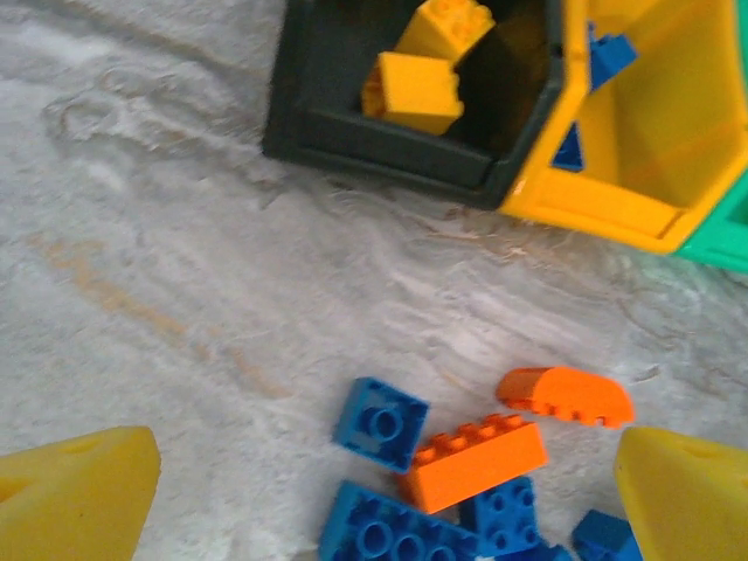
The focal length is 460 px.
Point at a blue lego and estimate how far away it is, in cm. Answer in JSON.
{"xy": [380, 423], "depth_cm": 20.4}
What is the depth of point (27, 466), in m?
0.072
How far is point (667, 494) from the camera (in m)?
0.077
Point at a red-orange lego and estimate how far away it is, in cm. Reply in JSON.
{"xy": [492, 452], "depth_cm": 20.2}
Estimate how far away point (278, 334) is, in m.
0.212
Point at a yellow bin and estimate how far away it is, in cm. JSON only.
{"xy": [663, 129], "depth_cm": 27.9}
